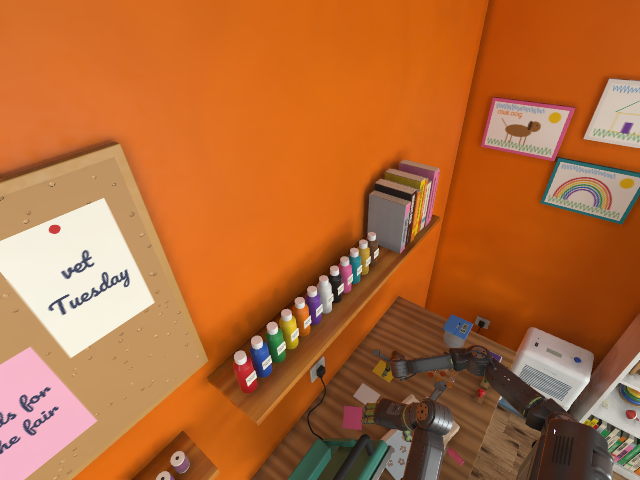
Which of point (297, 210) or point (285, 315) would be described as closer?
point (285, 315)

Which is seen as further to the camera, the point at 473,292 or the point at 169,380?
the point at 473,292

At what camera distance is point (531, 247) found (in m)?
1.86

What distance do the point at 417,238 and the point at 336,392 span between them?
0.76 m

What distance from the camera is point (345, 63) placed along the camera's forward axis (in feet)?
2.77

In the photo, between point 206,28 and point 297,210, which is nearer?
point 206,28

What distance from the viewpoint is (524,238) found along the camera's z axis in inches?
73.05

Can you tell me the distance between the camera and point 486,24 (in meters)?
1.49

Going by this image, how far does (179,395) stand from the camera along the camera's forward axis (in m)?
0.79

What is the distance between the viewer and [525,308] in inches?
81.26

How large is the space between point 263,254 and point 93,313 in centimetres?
38.7

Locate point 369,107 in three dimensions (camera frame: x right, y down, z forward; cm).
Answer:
(14.5, -38.8, 100.1)

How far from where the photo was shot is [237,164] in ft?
2.25

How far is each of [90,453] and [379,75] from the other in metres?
1.11

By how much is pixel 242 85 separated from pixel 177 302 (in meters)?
0.43

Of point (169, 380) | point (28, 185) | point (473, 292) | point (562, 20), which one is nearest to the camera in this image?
point (28, 185)

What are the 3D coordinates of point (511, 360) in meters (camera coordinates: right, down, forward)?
(0.881, 0.554, 1.573)

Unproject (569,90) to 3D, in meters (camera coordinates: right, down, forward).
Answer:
(1.041, -0.624, 1.427)

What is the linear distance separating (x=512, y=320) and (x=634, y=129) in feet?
4.09

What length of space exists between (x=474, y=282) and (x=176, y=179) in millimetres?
2067

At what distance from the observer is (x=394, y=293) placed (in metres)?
1.85

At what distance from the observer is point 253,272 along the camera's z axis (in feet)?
2.77

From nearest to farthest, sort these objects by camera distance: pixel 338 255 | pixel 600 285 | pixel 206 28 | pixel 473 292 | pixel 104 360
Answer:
pixel 206 28 → pixel 104 360 → pixel 338 255 → pixel 600 285 → pixel 473 292
